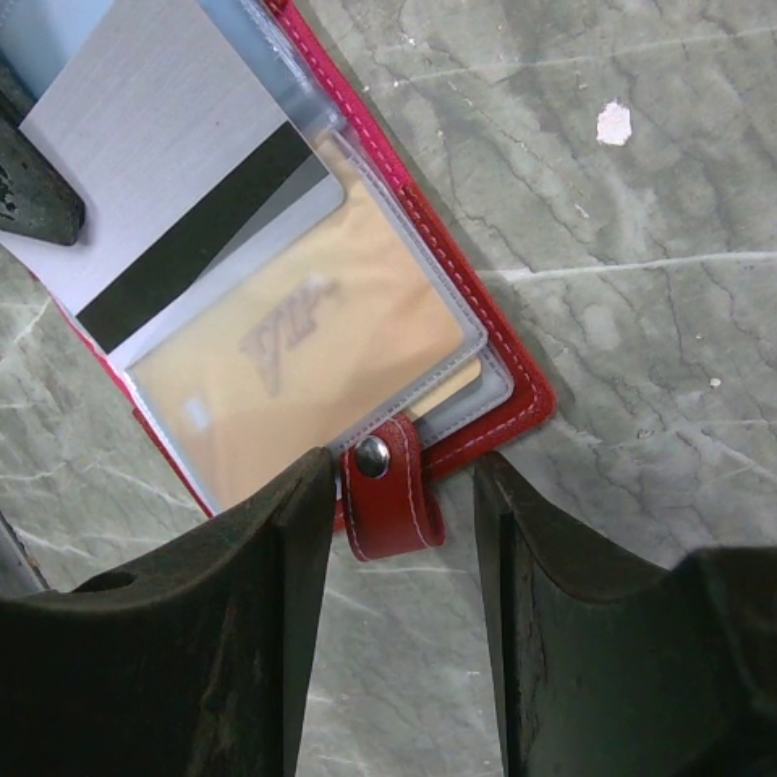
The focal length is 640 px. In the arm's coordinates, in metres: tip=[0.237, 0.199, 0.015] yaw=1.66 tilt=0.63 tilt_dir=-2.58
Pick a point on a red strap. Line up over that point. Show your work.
Red strap: at (392, 513)
Where the gripper would land: (415, 455)
Error right in the picture ≈ -0.002 m
Error up in the picture ≈ -0.009 m
Picture right, in the arm's axes = (cos(yaw), sin(yaw)) = (cos(1.66), sin(1.66)) = (-0.089, 0.996)
Picture up, in the arm's axes = (-sin(yaw), cos(yaw)) = (-0.996, -0.089)
Move = error right · picture right + error up · picture up = -0.002 · (-0.089, 0.996) + (-0.009) · (-0.996, -0.089) = (0.009, -0.001) m
New position = tip + move = (0.237, 0.199) + (0.009, -0.001) = (0.246, 0.198) m
Distance to move = √(0.009² + (-0.001)²) = 0.009 m
Already lined up (within 0.02 m)? 0.009 < 0.02, so yes
